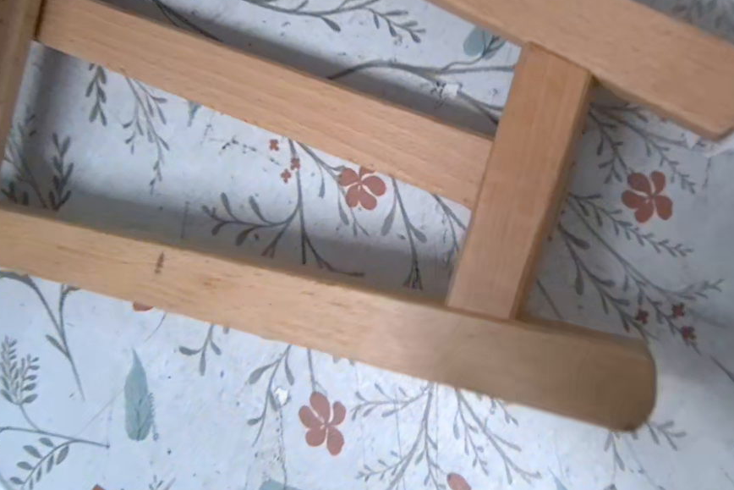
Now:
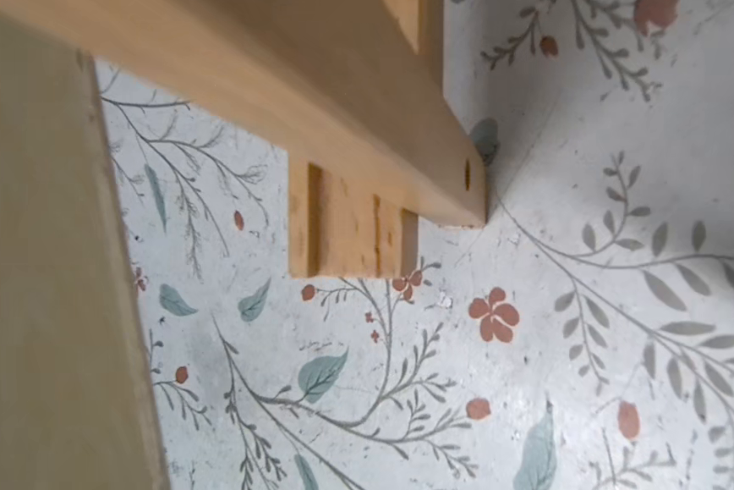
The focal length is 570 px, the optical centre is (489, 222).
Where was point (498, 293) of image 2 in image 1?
out of view
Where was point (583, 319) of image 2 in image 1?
out of view
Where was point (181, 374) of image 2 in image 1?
out of view
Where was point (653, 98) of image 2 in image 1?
out of view
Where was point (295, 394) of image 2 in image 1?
out of view
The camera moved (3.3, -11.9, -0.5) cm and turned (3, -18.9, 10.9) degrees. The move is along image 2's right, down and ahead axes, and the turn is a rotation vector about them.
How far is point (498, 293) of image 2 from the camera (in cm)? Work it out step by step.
Same point in image 1: out of view, so can't triangulate
Depth by eye: about 17.4 cm
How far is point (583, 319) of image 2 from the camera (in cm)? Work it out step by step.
Same point in image 1: out of view, so can't triangulate
Depth by eye: about 15.9 cm
